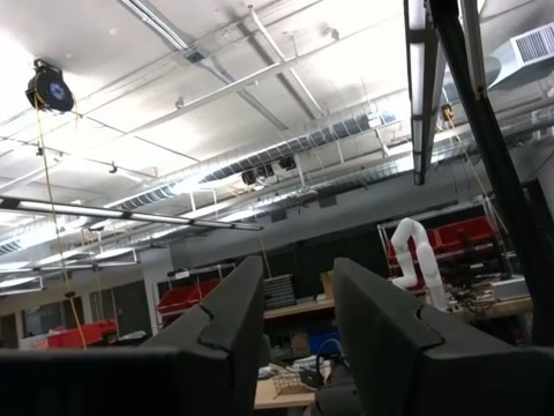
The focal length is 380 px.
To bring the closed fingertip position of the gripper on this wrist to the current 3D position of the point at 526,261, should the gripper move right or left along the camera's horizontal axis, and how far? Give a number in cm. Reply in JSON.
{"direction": "right", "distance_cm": 43.3}

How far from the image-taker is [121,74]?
2822 millimetres

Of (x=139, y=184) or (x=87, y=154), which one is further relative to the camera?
(x=139, y=184)

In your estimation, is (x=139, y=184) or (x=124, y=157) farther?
(x=139, y=184)

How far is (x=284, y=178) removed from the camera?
5.075 m

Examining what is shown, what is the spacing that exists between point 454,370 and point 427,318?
0.015m

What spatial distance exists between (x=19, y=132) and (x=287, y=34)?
2441mm

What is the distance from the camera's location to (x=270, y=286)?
4.927 meters

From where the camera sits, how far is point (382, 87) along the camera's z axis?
3877 millimetres

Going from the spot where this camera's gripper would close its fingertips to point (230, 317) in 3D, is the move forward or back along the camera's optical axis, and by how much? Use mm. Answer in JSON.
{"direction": "back", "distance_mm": 41}

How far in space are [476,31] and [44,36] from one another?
2580 millimetres

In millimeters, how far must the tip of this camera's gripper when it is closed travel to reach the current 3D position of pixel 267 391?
2286

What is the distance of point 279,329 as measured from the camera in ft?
15.050

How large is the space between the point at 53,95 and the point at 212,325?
2969 mm

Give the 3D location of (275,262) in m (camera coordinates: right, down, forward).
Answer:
(-0.027, 0.742, 5.058)

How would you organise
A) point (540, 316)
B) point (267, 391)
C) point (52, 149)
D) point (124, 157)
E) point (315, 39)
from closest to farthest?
point (540, 316) < point (267, 391) < point (315, 39) < point (52, 149) < point (124, 157)

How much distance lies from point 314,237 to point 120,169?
2589 mm

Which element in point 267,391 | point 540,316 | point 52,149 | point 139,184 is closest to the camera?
point 540,316

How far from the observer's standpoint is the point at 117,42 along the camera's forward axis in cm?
250.8

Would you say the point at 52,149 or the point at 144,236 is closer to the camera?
the point at 52,149

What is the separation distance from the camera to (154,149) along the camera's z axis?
4.085m

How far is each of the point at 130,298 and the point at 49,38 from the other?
12.091ft

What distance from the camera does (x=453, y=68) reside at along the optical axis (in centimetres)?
73.0

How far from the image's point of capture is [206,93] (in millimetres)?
3308

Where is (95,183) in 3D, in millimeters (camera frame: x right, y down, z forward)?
(-2226, -303, 4511)

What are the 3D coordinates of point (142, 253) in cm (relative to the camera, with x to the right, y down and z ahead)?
(-195.9, 66.4, 538.4)

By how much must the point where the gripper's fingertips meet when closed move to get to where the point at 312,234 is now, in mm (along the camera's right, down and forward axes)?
(469, 336, 5020)
